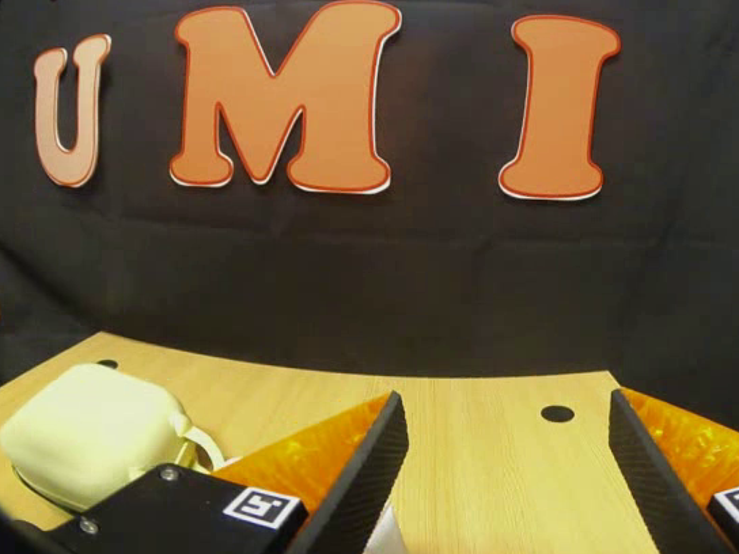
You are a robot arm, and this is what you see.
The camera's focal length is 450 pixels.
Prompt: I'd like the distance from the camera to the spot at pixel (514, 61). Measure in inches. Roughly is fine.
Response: About 20 in

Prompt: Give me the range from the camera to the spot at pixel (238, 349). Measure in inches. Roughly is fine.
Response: About 32 in

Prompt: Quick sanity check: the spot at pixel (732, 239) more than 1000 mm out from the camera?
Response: No

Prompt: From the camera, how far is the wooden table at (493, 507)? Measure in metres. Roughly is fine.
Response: About 0.44 m

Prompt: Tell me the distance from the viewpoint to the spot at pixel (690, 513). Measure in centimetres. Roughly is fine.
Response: About 6 cm

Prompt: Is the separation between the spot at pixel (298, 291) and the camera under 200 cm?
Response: Yes

